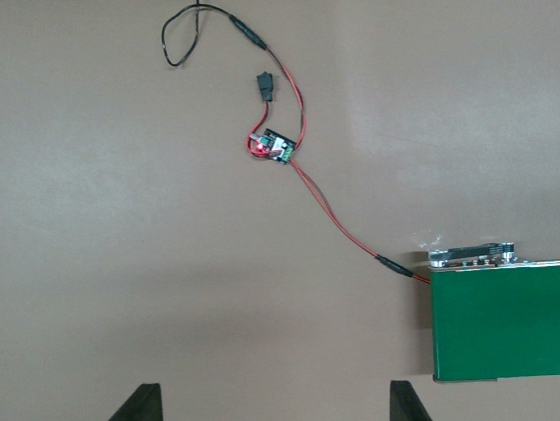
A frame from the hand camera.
In this image, is the small circuit board located at <278, 145> narrower than 20 mm? Write 1 for yes and 0 for no.
=> 0
What's the camera's distance to the small circuit board located at <278, 145>?
=> 555 mm
Longest side of the small circuit board located at <278, 145> — how long?
=> 50 mm
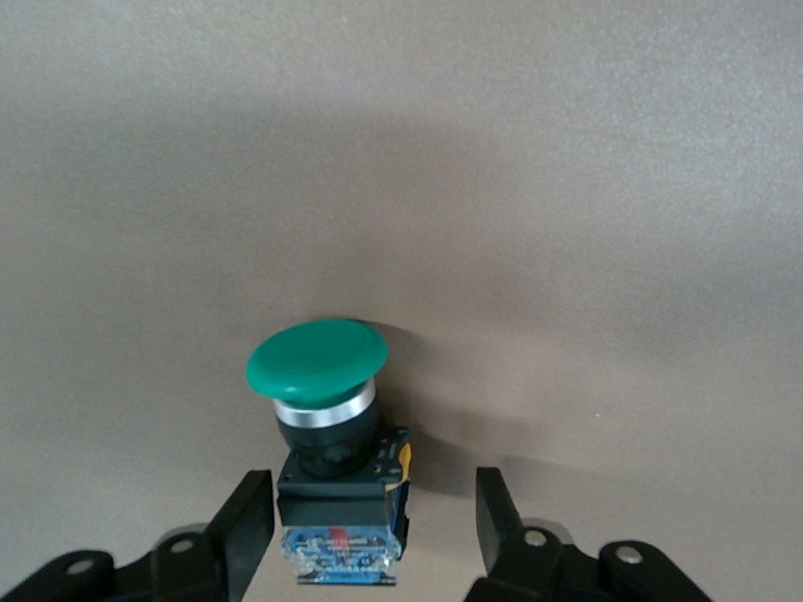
In this image, is the green cap located at <310, 363> narrower than 20 mm? Write 1 for yes and 0 for no.
=> 0
What's the camera's distance to the green cap located at <310, 363>?
=> 132 mm
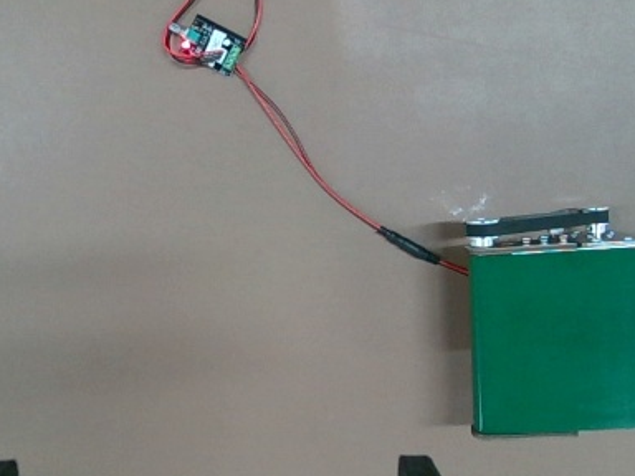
What's the camera's distance to the small circuit board located at <209, 42>?
=> 549 mm
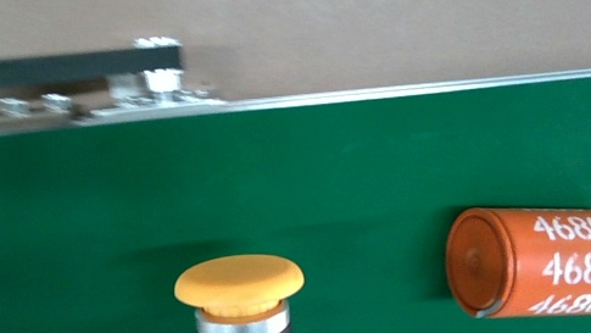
What's the camera's distance to the yellow-capped button located at <240, 286>?
=> 137 mm
